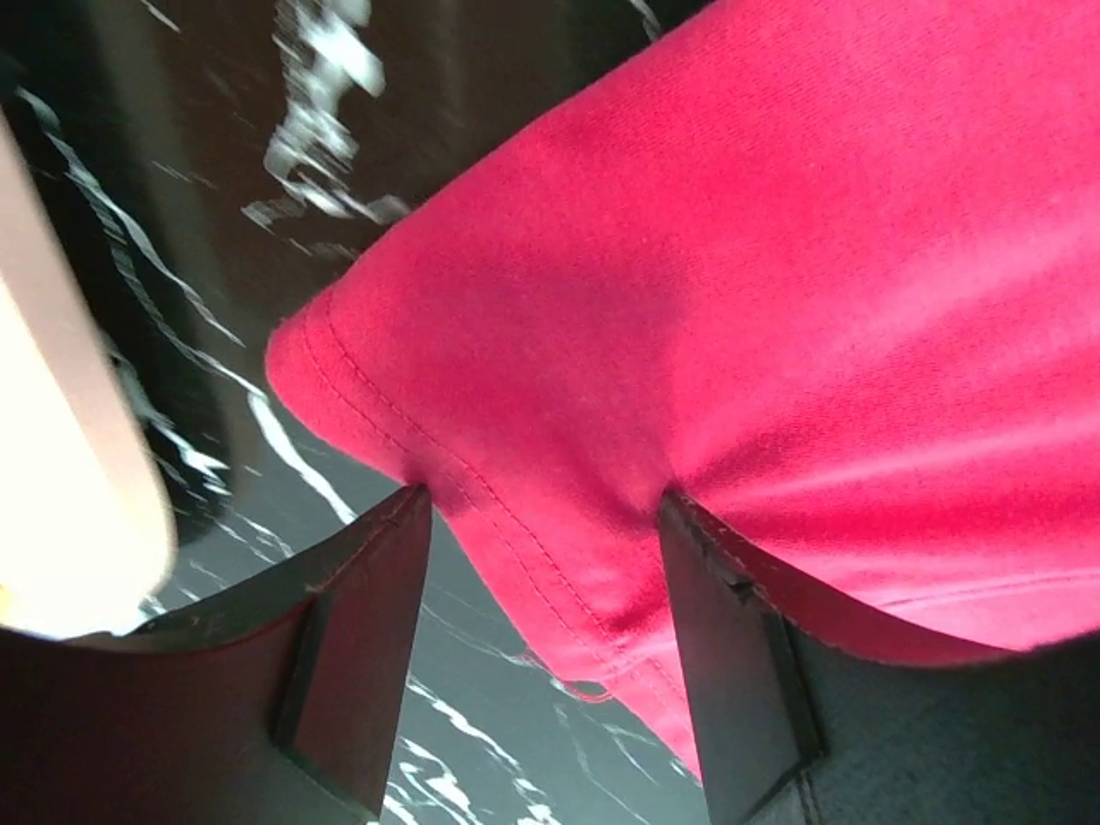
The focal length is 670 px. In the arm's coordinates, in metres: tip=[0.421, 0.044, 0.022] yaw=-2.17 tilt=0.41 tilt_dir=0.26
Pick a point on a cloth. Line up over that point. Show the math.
Cloth: pixel (777, 279)
Going straight down, the gripper lands at: (545, 502)
Gap right in the picture ≈ 0.039 m
Gap up in the picture ≈ 0.057 m
Picture right, in the arm's axes = (cos(yaw), sin(yaw)) = (cos(-2.17), sin(-2.17)) = (-0.564, -0.826)
Picture up, in the arm's axes = (-sin(yaw), cos(yaw)) = (0.826, -0.564)
Move = gap right × picture right + gap up × picture up = 0.039 × (-0.564, -0.826) + 0.057 × (0.826, -0.564) = (0.025, -0.064) m
New position = tip + move = (0.421, 0.044) + (0.025, -0.064) = (0.446, -0.020) m
Length of the move = √(0.025² + (-0.064)²) = 0.069 m
Lined up before moving (within 0.02 m)? 0.069 ≥ 0.02, so no
